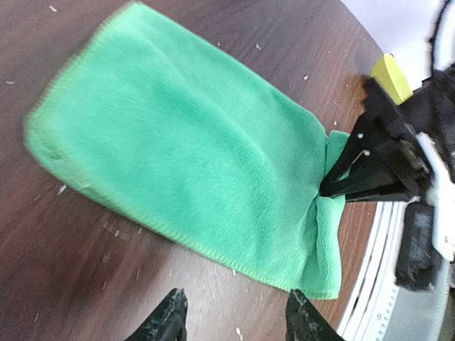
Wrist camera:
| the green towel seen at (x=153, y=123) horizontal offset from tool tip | Left: 0.054 m |
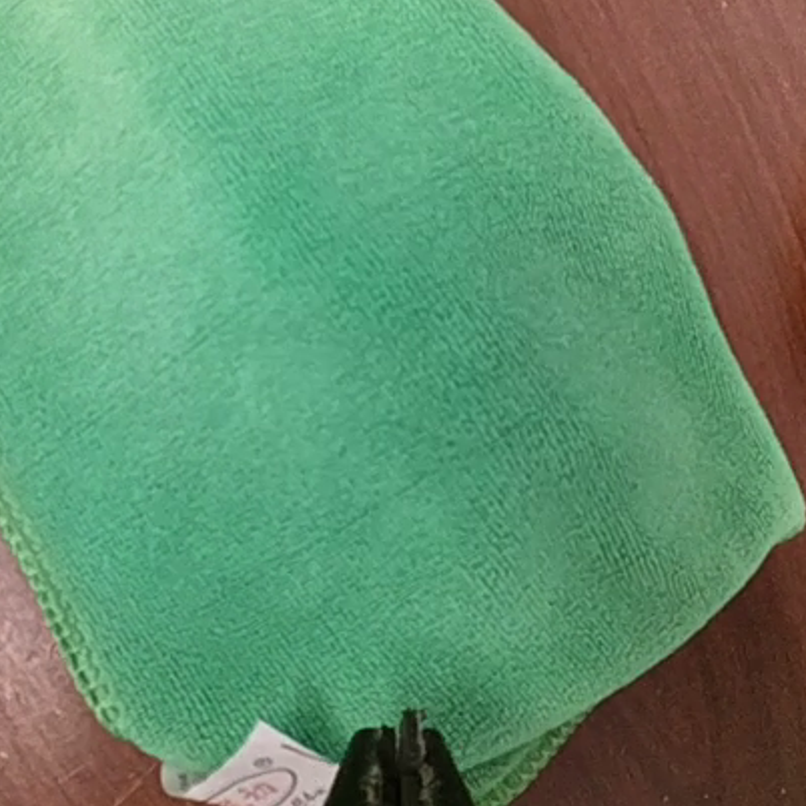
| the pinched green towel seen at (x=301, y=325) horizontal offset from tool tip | Left: 0.015 m |
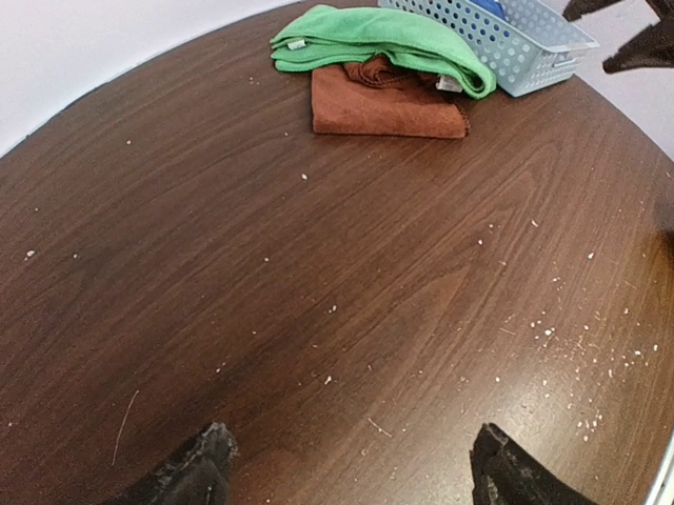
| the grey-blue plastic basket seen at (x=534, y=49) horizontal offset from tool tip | Right: 0.204 m |
